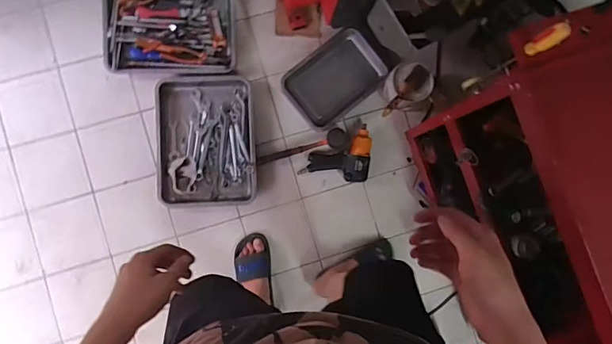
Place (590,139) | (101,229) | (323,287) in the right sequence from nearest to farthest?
(590,139) → (323,287) → (101,229)

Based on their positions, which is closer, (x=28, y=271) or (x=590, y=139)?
(x=590, y=139)

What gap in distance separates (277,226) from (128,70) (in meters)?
0.667

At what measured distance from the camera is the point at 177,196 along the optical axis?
136.1 centimetres

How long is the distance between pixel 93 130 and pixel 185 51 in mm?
376

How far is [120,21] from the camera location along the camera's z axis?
1.357m

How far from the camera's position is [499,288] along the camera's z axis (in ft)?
1.360

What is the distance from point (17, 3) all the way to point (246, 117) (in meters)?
0.796

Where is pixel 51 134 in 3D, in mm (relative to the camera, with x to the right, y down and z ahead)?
(-785, -116, 1381)

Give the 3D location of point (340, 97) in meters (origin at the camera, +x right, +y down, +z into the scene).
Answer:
(0.108, -0.235, 1.403)

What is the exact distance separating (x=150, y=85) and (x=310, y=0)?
1.828ft

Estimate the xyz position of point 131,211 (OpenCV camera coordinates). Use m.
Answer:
(-0.531, 0.120, 1.366)

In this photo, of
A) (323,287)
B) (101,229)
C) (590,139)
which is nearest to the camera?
(590,139)

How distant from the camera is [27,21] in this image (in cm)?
139.2

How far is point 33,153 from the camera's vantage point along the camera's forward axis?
136.8 cm

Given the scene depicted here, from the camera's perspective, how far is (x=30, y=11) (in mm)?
1395

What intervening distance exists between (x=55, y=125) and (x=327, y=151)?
84.6 centimetres

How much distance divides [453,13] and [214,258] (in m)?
0.973

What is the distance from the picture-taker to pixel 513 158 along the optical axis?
1.039m

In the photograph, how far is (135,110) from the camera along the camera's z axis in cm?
138.2

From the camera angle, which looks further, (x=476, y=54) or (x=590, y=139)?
(x=476, y=54)

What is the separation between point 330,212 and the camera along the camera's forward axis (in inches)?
55.26

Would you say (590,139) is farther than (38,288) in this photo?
No
